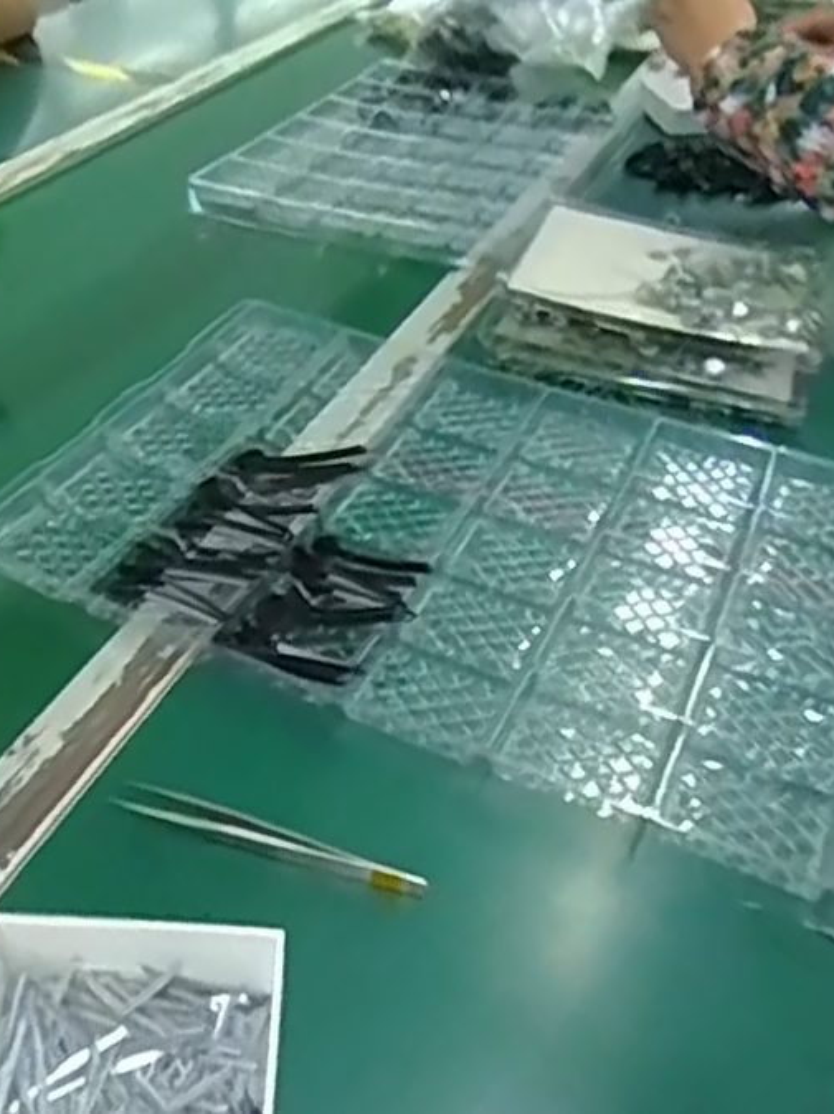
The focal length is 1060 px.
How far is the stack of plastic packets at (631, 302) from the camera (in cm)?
74.2
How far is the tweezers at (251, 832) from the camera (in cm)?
42.3
